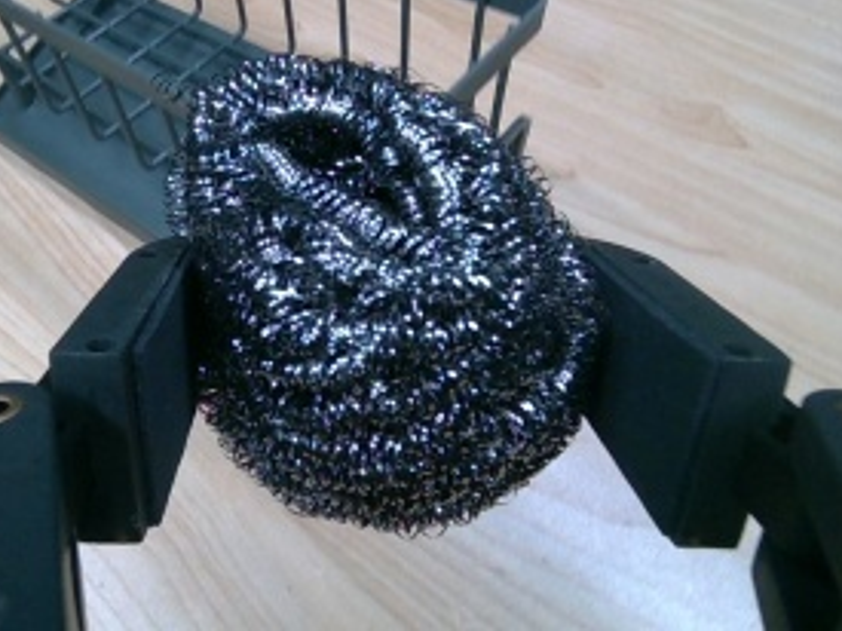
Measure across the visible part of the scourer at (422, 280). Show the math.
Actual size ≈ 4.8 cm
Edge pixels: (206, 319), (576, 253)
Apparent size = √((576 − 206)² + (319 − 253)²) = 376 px
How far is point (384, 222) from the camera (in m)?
0.080
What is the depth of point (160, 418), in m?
0.076
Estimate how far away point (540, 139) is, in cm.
29.5
